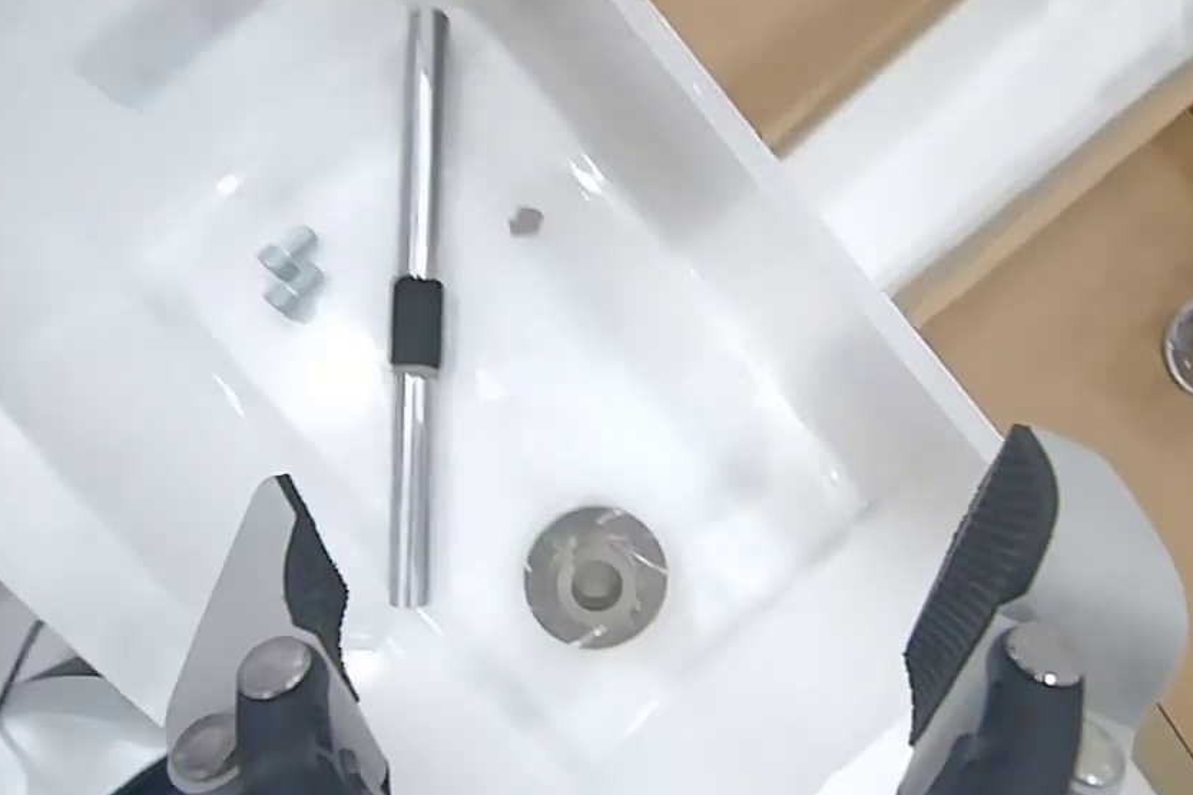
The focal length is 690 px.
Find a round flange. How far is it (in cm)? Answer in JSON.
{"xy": [595, 582], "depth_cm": 27.3}
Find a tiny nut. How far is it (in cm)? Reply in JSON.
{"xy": [522, 222], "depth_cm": 27.9}
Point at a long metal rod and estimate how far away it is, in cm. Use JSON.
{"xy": [424, 158], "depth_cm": 26.9}
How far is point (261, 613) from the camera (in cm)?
8.9
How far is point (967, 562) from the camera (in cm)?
9.4
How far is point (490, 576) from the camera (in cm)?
27.6
